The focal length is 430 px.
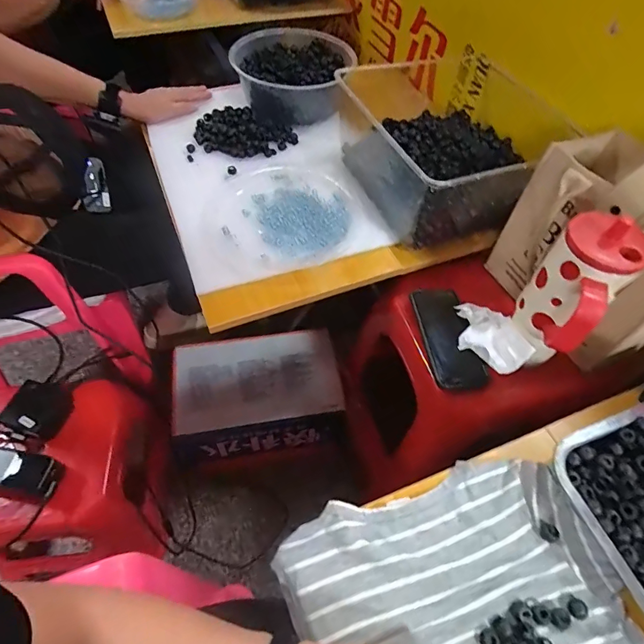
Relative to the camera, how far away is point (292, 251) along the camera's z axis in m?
0.639

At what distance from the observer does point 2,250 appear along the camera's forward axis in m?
0.632

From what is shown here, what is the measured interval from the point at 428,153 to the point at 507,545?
0.552 m

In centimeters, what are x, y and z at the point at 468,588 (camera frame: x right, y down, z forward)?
(12.7, 23.2, 37.1)

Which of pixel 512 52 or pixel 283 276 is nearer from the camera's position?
pixel 283 276

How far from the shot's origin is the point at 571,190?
1.701 ft

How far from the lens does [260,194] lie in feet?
2.311

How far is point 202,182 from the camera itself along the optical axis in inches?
28.33

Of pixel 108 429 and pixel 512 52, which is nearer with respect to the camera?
pixel 108 429

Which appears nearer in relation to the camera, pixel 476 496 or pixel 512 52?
pixel 476 496

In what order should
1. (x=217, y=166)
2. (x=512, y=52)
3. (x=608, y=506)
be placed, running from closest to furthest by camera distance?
1. (x=608, y=506)
2. (x=217, y=166)
3. (x=512, y=52)

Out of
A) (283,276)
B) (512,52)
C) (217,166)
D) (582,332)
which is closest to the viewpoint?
(582,332)

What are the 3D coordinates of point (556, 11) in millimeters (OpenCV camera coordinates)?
(680, -900, 1237)

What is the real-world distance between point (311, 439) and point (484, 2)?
50.28 inches

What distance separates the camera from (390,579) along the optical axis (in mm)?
375

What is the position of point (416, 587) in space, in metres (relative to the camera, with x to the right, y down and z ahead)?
(0.082, 0.232, 0.372)

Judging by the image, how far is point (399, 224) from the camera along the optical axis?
664 mm

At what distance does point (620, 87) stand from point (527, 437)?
147.4 centimetres

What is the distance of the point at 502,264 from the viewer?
2.218 feet

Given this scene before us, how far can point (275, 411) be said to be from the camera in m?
0.821

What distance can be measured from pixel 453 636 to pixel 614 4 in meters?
1.607

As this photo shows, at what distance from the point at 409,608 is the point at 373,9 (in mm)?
1207

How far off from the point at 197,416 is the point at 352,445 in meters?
0.359
